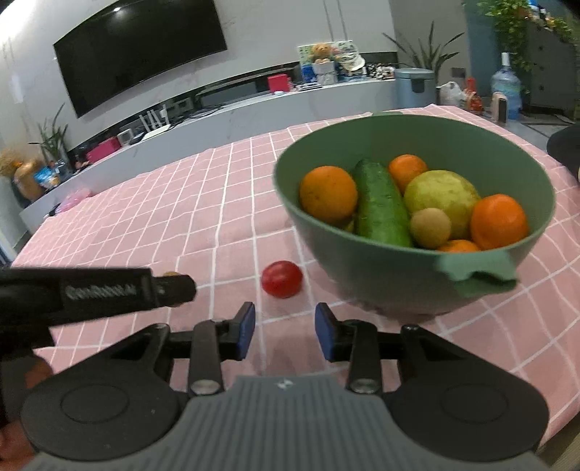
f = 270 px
<question>Need depth of the spot at pixel x=240, y=74 from the camera.</question>
<answer>Roughly 1.54m.</answer>
<question>Need depth of the spot at pixel x=461, y=86 from the camera.</question>
<answer>Roughly 1.63m.</answer>
<question>Need depth of the spot at pixel x=73, y=144 from the camera.</question>
<answer>Roughly 1.61m.</answer>
<question>Need depth of the spot at pixel x=411, y=66 from the camera.</question>
<answer>Roughly 1.54m.</answer>
<question>Need depth of the spot at pixel x=307, y=303 from the camera.</question>
<answer>Roughly 0.19m.</answer>
